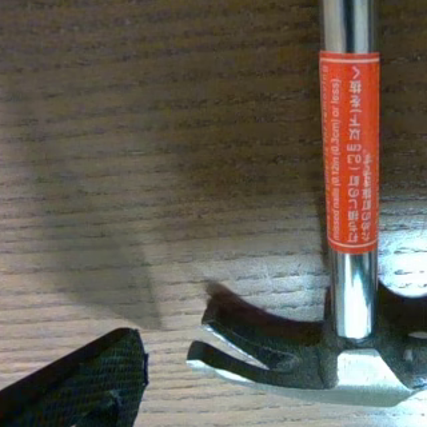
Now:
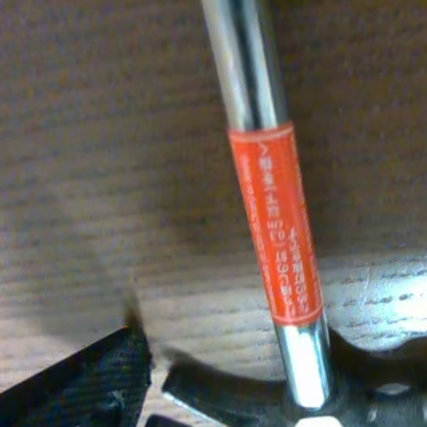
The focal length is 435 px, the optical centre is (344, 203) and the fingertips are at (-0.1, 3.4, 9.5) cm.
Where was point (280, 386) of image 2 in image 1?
[314, 327]
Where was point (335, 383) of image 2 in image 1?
[376, 318]
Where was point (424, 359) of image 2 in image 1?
out of view
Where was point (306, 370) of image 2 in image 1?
[355, 299]
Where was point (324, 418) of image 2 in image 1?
[366, 350]
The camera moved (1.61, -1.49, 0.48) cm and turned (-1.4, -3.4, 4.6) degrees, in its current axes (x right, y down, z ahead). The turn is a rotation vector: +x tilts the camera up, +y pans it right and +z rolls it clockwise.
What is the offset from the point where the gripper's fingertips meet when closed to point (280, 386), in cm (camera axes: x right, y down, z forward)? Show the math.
In image 1: (314, 327)
Lens distortion: small
Corrected for the turn = (314, 327) rotated by (1.4, 3.4, -4.6) degrees = (349, 316)
Shift in y = 316 - 386 = -70 px
Pixels from centre = 316 - 203 = 113 px
Depth = (focal length · move down - pixels from centre · move ahead) / shift = (435 · (-1.49) - 113 · 0.48) / (-70) = (-648.15 - 54.24) / (-70) = -702.39 / (-70) = 10.0 cm
Right of the camera = (x - centre x) · depth / focal length = (280 - 344) · 10.0 / 435 = -1.5 cm
Down from the camera = (y - centre y) · depth / focal length = (386 - 203) · 10.0 / 435 = 4.2 cm
Offset = (right, down, depth) - fingertips = (-1.5, 4.2, 10.0) - (-0.1, 3.4, 9.5) = (-1.4, 0.8, 0.5) cm
Between the fingers? yes
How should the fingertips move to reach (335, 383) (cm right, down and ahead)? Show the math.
In image 1: (376, 318)
Lens distortion: small
Corrected for the turn = (376, 318) rotated by (1.4, 3.4, -4.6) degrees = (411, 303)
Shift in y = 303 - 383 = -80 px
Pixels from centre = 303 - 203 = 100 px
Depth = (focal length · move down - pixels from centre · move ahead) / shift = (435 · (-1.49) - 100 · 0.48) / (-80) = (-648.15 - 48) / (-80) = -696.15 / (-80) = 8.7 cm
Right of the camera = (x - centre x) · depth / focal length = (335 - 344) · 8.7 / 435 = -0.2 cm
Down from the camera = (y - centre y) · depth / focal length = (383 - 203) · 8.7 / 435 = 3.6 cm
Offset = (right, down, depth) - fingertips = (-0.2, 3.6, 8.7) - (-0.1, 3.4, 9.5) = (-0.1, 0.2, -0.8) cm
Between the fingers? yes
